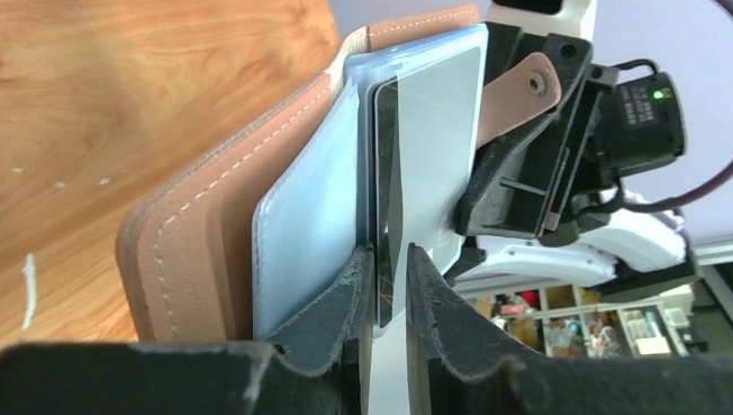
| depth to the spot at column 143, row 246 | 79 millimetres |
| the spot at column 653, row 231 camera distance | 453 millimetres |
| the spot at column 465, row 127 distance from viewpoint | 163 millimetres |
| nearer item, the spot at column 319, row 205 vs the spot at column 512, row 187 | the spot at column 319, row 205 |
